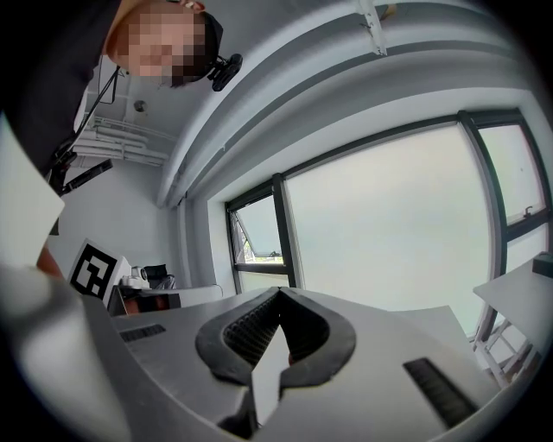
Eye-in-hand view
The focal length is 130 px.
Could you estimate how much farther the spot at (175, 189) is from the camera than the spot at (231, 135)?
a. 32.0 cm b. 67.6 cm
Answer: b
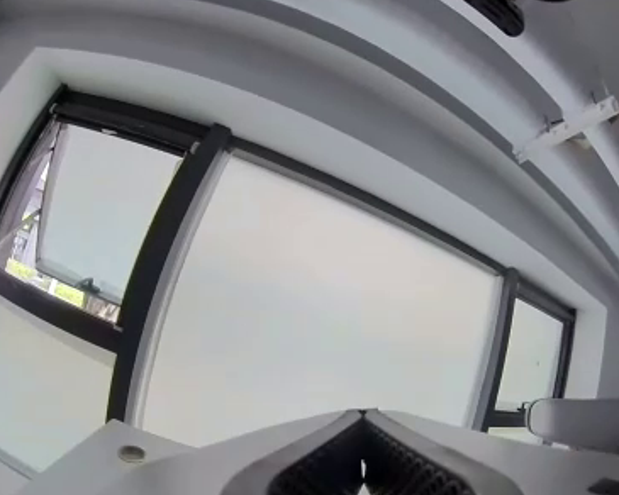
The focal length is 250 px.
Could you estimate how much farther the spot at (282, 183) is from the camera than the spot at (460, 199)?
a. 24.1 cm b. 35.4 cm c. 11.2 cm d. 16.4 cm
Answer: a
